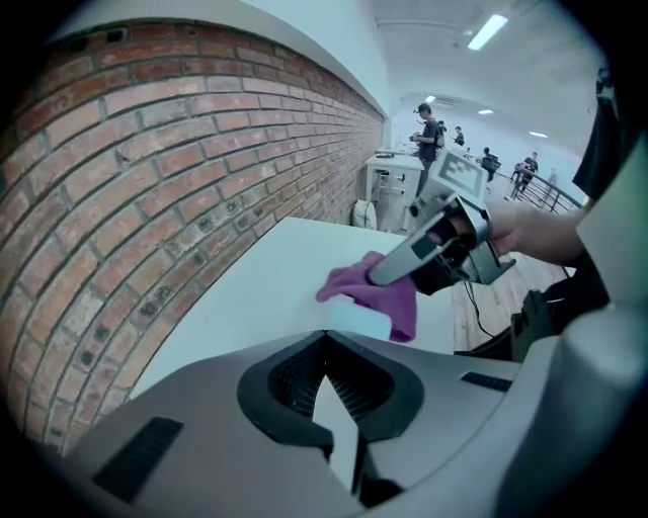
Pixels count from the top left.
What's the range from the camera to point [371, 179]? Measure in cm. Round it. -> around 160 centimetres
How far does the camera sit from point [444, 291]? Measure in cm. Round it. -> around 32 centimetres
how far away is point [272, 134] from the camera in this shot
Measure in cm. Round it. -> around 45 centimetres
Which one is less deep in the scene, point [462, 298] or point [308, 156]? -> point [308, 156]
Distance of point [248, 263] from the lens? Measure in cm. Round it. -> around 45 centimetres
